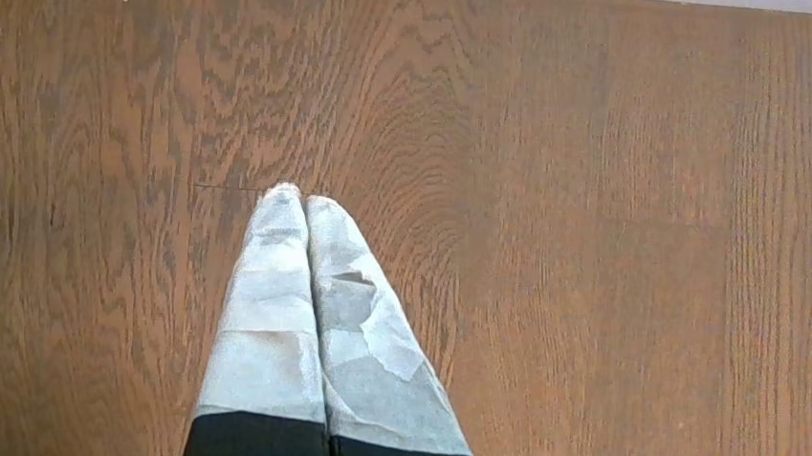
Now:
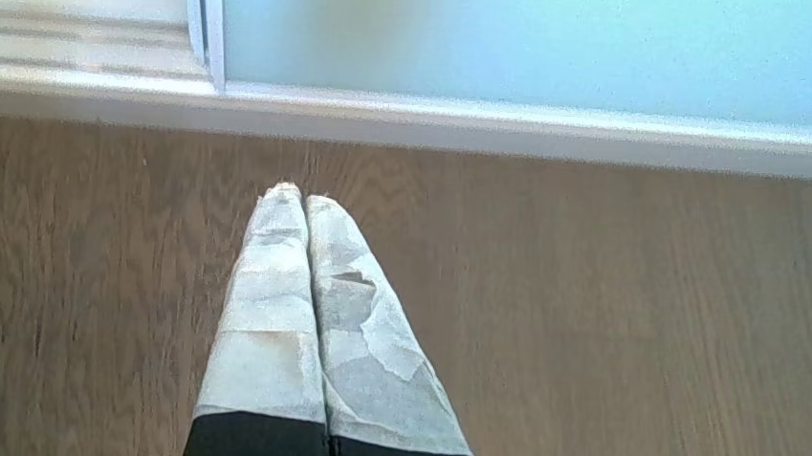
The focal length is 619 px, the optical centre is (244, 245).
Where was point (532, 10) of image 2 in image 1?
out of view
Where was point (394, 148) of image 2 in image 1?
out of view
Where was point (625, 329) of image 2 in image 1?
[691, 215]
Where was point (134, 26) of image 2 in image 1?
out of view
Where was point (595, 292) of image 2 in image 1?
[664, 170]
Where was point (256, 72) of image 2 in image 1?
out of view
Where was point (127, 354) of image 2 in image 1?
[114, 240]
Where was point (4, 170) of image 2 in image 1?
out of view
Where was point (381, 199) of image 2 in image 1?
[419, 51]
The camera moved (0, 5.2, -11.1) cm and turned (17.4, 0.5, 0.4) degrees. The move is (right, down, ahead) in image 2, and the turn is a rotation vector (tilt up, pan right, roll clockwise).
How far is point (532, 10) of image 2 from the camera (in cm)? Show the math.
In image 1: out of view, so can't triangulate
Depth by eye ≈ 54.3 cm
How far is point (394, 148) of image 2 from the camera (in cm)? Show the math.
In image 1: out of view, so can't triangulate
Depth by eye ≈ 74.2 cm
